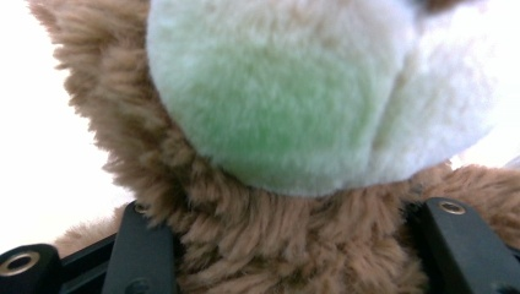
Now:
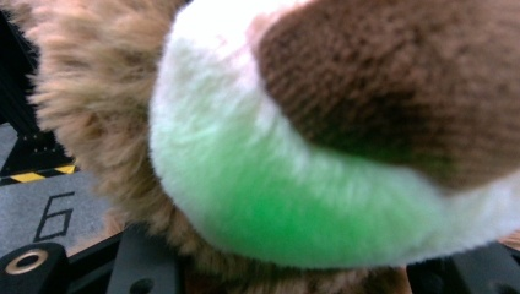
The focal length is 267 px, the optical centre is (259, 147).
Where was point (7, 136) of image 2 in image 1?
out of view
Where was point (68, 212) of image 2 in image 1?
out of view
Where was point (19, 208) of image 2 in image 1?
out of view
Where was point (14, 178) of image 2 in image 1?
out of view
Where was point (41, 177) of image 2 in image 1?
out of view
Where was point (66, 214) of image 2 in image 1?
out of view
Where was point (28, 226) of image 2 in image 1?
out of view
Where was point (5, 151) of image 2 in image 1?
out of view
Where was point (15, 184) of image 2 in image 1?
out of view
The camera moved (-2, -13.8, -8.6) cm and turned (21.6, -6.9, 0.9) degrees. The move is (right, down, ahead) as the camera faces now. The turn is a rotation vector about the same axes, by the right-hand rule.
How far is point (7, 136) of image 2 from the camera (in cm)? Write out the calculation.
Same point in image 1: out of view, so can't triangulate
Depth ~ 126.8 cm
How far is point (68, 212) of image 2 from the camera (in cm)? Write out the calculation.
Same point in image 1: out of view, so can't triangulate
Depth ~ 98.2 cm
